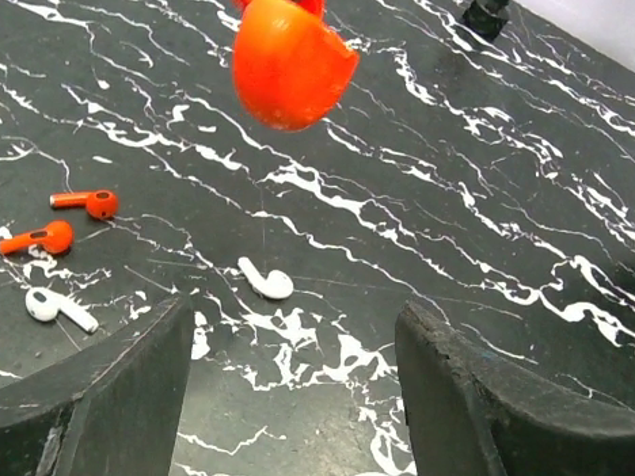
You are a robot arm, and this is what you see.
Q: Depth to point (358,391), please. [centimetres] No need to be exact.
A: 27 centimetres
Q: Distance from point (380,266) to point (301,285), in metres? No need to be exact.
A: 0.06 metres
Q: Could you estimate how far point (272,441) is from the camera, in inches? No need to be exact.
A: 10 inches
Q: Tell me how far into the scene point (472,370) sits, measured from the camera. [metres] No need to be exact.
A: 0.09 metres
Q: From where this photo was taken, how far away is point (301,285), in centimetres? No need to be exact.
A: 29 centimetres
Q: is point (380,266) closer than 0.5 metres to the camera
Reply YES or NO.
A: YES
